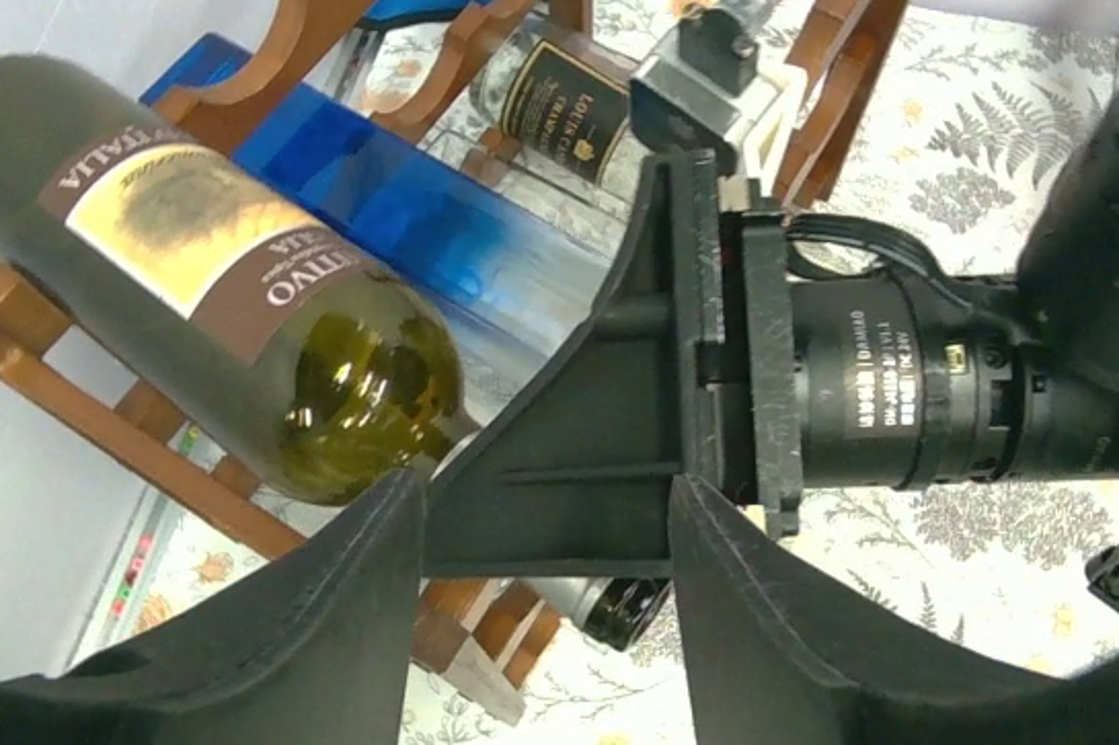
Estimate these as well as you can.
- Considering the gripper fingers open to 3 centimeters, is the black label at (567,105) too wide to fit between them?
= yes
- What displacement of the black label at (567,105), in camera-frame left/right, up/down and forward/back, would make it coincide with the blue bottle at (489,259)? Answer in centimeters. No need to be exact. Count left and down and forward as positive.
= +4, +12, -15
